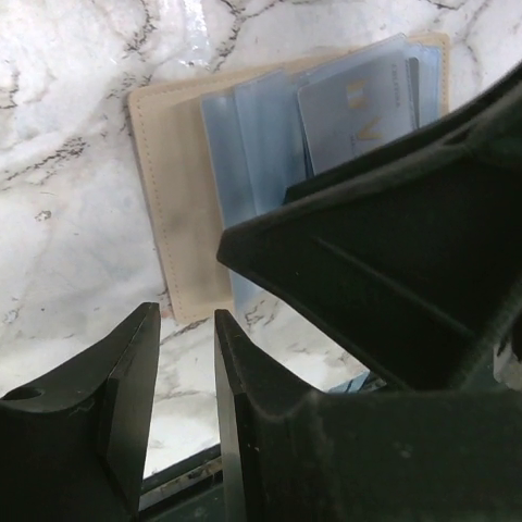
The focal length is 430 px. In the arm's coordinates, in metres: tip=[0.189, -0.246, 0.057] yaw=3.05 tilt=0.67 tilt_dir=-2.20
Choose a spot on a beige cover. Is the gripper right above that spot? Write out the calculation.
Beige cover: at (165, 109)
Going straight down, the gripper lands at: (148, 279)
Offset right in the picture ≈ 0.010 m
Offset up in the picture ≈ 0.071 m
Picture right, in the arm's axes = (cos(yaw), sin(yaw)) = (cos(3.05), sin(3.05)) = (-0.996, 0.091)
Picture up, in the arm's axes = (-sin(yaw), cos(yaw)) = (-0.091, -0.996)
Move = offset right · picture right + offset up · picture up = 0.010 · (-0.996, 0.091) + 0.071 · (-0.091, -0.996) = (-0.016, -0.070) m
Target = tip + move = (0.189, -0.246) + (-0.016, -0.070) = (0.173, -0.316) m
Distance to move = √((-0.016)² + (-0.070)²) = 0.072 m
Lined up (within 0.02 m)? 0.072 ≥ 0.02, so no
